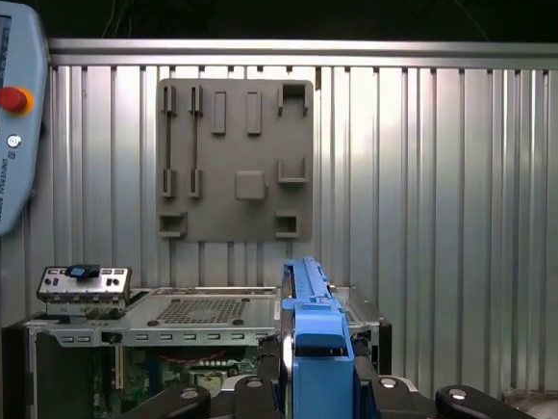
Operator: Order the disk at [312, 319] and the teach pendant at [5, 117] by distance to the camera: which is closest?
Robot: The disk.
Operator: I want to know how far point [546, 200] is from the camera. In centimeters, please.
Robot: 52.0cm.
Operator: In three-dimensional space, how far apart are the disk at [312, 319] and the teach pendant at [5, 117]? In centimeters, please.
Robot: 52.1cm.
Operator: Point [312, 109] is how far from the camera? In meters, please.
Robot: 0.513m.
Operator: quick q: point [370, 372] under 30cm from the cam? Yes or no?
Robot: Yes.
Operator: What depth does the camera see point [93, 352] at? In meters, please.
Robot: 0.505m.
